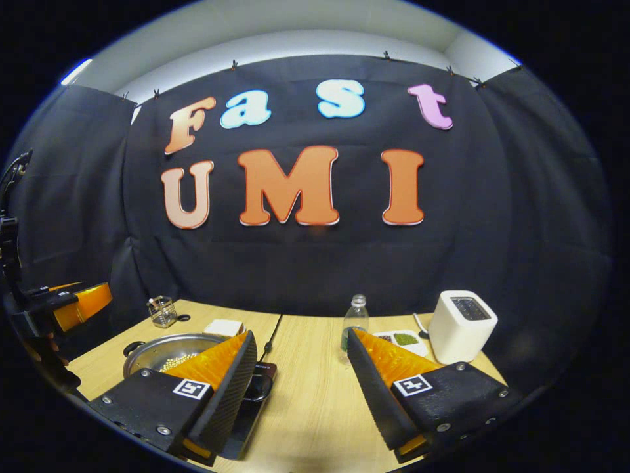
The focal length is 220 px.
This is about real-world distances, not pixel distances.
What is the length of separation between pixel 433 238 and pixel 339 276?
36.4 cm

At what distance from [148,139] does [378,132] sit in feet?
3.358

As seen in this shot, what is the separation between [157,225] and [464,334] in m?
1.139

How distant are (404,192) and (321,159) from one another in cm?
29.5

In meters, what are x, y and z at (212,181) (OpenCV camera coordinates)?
(-0.368, -0.240, 0.716)

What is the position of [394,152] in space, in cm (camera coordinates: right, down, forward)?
(27.0, -32.2, 64.7)

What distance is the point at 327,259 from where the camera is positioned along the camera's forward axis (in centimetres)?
71.1

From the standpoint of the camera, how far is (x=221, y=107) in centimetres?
67.8

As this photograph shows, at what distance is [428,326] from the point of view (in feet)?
1.894

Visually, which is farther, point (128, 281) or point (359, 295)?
point (128, 281)

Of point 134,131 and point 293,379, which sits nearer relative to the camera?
point 293,379

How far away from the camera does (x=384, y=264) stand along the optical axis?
2.294 ft

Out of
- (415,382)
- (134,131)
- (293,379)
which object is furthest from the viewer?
(134,131)

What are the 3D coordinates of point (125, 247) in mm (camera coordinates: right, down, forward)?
(-903, 30, 737)

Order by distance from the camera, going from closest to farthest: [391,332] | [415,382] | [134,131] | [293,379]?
[415,382] < [293,379] < [391,332] < [134,131]

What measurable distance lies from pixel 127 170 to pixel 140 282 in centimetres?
66.4

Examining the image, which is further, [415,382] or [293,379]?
[293,379]

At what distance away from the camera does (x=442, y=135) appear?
2.031 ft

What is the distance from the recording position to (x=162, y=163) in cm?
73.2

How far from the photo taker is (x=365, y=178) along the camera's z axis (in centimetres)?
66.7

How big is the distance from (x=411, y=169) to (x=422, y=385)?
0.731 m

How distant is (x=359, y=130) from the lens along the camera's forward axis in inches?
25.40

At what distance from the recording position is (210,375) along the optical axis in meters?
0.074
